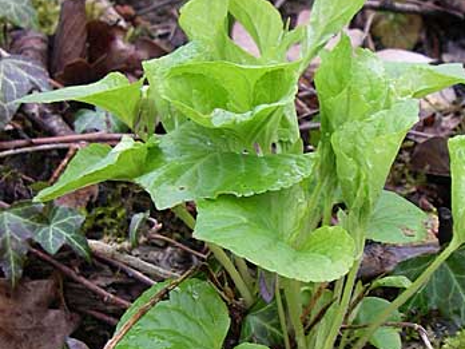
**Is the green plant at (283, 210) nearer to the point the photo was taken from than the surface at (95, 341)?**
yes

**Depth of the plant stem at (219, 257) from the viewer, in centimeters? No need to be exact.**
46 cm

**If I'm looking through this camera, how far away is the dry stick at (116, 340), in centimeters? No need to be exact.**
44 cm

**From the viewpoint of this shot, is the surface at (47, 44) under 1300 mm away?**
yes

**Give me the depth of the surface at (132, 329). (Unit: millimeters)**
434 mm

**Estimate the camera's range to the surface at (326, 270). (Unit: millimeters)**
395 mm

